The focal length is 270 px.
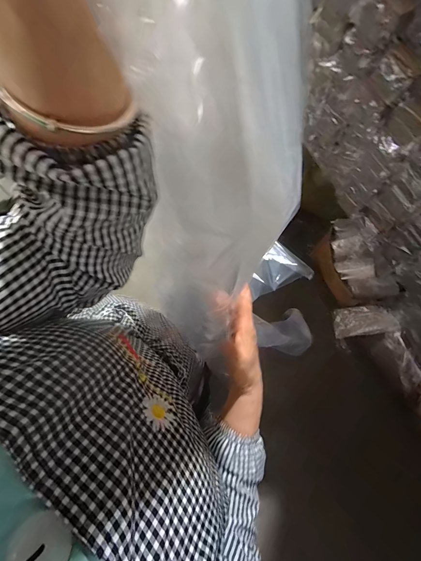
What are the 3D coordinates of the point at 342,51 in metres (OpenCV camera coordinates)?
(0.284, -0.491, 0.587)

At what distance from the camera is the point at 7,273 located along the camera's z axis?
0.191 metres

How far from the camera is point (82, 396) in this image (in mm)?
188

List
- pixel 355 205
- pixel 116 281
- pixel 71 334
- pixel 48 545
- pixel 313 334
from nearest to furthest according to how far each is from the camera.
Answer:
pixel 48 545 < pixel 71 334 < pixel 116 281 < pixel 355 205 < pixel 313 334

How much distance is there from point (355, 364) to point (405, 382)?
0.248 m

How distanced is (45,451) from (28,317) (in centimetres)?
9.8

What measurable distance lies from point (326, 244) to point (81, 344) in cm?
136.0

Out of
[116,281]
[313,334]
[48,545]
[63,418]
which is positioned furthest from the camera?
[313,334]

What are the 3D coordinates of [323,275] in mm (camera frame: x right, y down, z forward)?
(568, -23, 1367)

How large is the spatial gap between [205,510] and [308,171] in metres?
1.671

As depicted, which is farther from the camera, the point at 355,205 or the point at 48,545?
the point at 355,205

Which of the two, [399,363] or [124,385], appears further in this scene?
[399,363]

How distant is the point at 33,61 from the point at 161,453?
0.248 m

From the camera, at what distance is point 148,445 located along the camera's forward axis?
211 mm

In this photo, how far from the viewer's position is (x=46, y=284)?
21.5cm

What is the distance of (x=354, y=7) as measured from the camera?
1.683 ft

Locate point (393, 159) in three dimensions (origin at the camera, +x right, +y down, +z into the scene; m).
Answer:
(0.390, -0.258, 0.584)

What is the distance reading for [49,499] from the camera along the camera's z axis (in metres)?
0.153

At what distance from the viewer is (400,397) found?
1148 millimetres

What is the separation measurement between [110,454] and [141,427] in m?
0.038

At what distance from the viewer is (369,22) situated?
50.4cm

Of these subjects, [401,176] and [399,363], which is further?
[399,363]

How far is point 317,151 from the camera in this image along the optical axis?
0.873 meters
